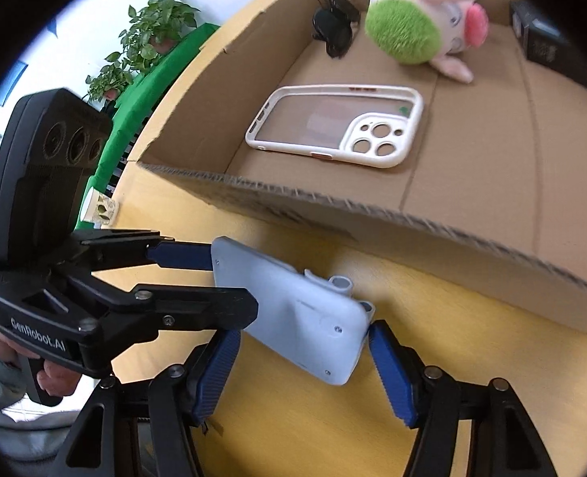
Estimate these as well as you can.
the surface at (175, 362) z distance from camera = 20.4 centimeters
the surface at (225, 369) depth value = 8.7 centimeters
d(the surface at (225, 369), the surface at (393, 186)) = 13.8 centimeters
distance camera to the surface at (379, 242) = 10.6 centimeters
the surface at (479, 174) distance from lens = 11.9 centimeters
camera proximity the surface at (393, 186) vs the surface at (186, 79) = The surface at (393, 186)
measured depth of the surface at (254, 335) = 14.1 centimeters
